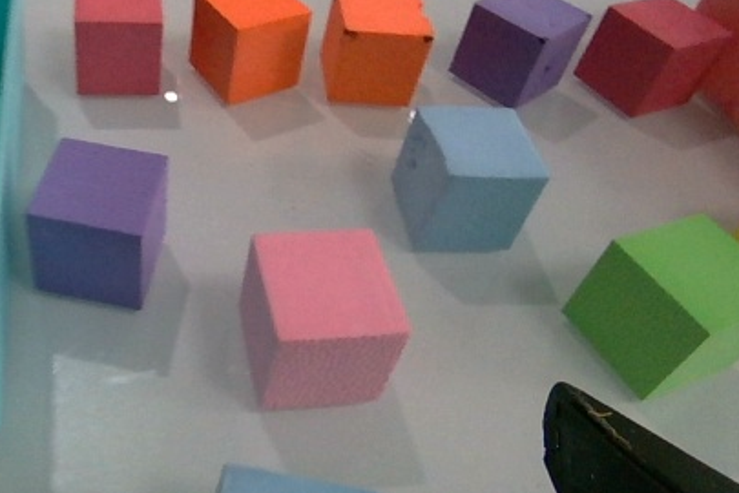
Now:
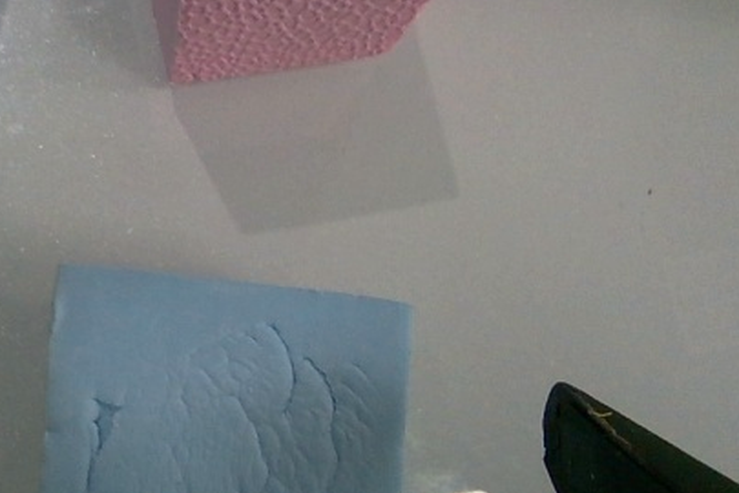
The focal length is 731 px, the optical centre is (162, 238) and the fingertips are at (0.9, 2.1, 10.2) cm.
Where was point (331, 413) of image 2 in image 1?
out of view
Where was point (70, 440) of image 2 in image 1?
out of view
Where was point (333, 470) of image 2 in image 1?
out of view
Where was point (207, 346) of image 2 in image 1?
out of view
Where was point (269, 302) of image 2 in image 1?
[318, 488]
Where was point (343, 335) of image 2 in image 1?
out of view
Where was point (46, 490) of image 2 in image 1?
out of view
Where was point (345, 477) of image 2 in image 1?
out of view
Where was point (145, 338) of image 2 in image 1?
out of view
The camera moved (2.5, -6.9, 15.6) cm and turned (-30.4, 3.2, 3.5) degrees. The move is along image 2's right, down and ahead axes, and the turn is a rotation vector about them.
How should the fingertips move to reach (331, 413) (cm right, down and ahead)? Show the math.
In image 1: out of view, so can't triangulate
Depth ≈ 11.5 cm
Right of the camera = (x - centre x) * depth / focal length = (331 - 162) * 11.5 / 731 = 2.7 cm
Down from the camera = (y - centre y) * depth / focal length = (413 - 238) * 11.5 / 731 = 2.8 cm
From the fingertips = (right, down, depth) - fingertips = (2.7, 2.8, 11.5) - (0.9, 2.1, 10.2) = (1.8, 0.7, 1.3) cm
Would the fingertips close on that exact spot? maybe
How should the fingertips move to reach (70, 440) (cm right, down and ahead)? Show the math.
In image 1: out of view, so can't triangulate
Depth ≈ 11.3 cm
Right of the camera = (x - centre x) * depth / focal length = (70 - 162) * 11.3 / 731 = -1.4 cm
Down from the camera = (y - centre y) * depth / focal length = (440 - 238) * 11.3 / 731 = 3.1 cm
From the fingertips = (right, down, depth) - fingertips = (-1.4, 3.1, 11.3) - (0.9, 2.1, 10.2) = (-2.3, 1.0, 1.1) cm
Would the fingertips close on that exact spot? maybe
